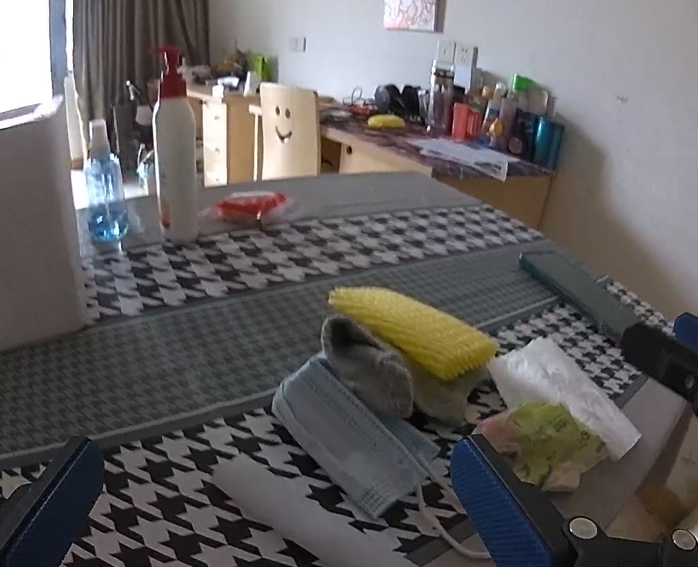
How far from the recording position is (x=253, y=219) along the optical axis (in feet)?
1.469

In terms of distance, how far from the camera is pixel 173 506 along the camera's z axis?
16.8 cm

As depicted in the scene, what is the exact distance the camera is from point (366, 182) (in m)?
0.657

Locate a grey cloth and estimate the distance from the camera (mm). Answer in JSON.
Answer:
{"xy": [368, 363], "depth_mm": 211}

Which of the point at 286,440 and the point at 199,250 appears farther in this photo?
the point at 199,250

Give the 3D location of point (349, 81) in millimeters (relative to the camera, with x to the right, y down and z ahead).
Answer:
(32, -968, 1860)

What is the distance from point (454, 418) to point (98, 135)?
40.1 centimetres

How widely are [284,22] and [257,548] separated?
8.654 ft

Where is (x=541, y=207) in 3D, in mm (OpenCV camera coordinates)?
(606, -241, 1208)

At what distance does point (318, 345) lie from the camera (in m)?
0.293

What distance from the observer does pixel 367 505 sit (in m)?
0.182

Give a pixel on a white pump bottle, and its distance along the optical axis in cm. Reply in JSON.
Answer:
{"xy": [174, 161], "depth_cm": 35.9}

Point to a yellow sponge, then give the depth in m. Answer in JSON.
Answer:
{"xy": [413, 327], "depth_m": 0.264}

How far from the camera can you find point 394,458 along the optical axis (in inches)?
7.51

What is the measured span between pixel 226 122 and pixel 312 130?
2.644ft

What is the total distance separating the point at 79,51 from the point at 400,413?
3818 millimetres

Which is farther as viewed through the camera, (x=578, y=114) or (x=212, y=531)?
(x=578, y=114)

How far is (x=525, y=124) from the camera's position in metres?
1.145

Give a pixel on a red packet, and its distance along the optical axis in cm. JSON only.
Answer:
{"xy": [252, 205], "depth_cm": 45.1}

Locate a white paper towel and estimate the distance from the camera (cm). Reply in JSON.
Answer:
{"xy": [563, 390], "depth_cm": 25.4}

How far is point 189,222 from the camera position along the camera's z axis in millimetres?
394

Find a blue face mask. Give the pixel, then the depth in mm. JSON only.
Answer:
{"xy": [352, 439], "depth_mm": 197}

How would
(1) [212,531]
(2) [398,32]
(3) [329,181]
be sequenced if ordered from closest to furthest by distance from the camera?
(1) [212,531] < (3) [329,181] < (2) [398,32]
